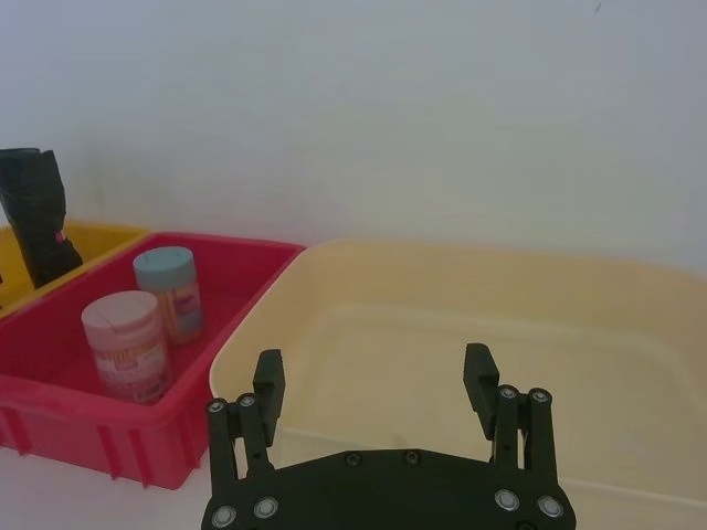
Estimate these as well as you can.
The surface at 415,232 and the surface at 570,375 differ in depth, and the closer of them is the surface at 570,375.
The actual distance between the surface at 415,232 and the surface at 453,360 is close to 131 millimeters.
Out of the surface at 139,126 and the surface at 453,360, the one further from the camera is the surface at 139,126.
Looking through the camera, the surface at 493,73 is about 366 millimeters away.
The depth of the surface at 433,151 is 404 millimeters.
